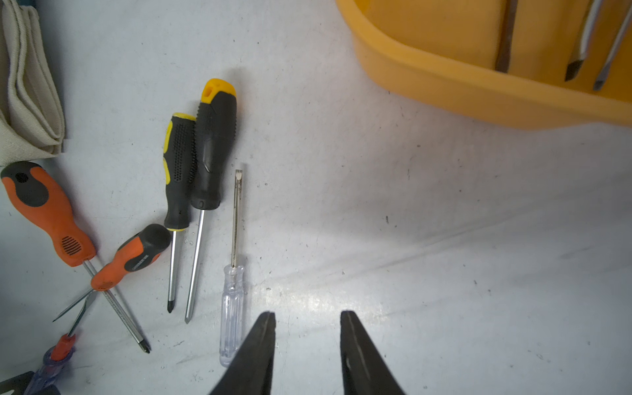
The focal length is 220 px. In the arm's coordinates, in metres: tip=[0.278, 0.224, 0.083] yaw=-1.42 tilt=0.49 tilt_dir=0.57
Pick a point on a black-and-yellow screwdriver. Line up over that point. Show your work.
Black-and-yellow screwdriver: at (216, 122)
Where the gripper would land: (329, 269)
Offset right in the picture ~ -0.075 m
Offset up in the picture ~ 0.096 m
Picture right, in the arm's axes = (cos(yaw), sin(yaw)) = (cos(-1.42), sin(-1.42)) = (0.150, -0.989)
Picture up, in the arm's axes = (-sin(yaw), cos(yaw)) = (0.989, 0.150)
Move = offset right * picture right + offset up * picture up = -0.075 * (0.150, -0.989) + 0.096 * (0.989, 0.150) = (0.084, 0.089) m
New position = tip + move = (0.278, 0.224) + (0.084, 0.089) = (0.362, 0.313) m
Length of the move = sqrt(0.084**2 + 0.089**2) = 0.122 m
Lined up before moving (within 0.02 m)? 0.122 >= 0.02, so no
